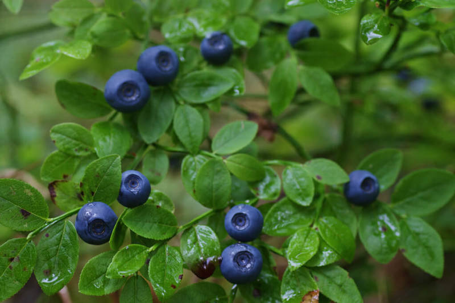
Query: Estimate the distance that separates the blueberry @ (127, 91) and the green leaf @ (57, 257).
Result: Roughly 1.3 inches.
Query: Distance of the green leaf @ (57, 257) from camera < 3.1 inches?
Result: No.
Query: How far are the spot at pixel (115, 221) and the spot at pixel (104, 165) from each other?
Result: Roughly 0.4 inches.
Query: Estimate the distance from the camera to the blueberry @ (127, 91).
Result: Roughly 4.5 inches.
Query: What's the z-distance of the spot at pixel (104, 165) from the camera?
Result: Roughly 4.1 inches.
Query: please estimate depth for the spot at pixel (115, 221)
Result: Roughly 4.1 inches.
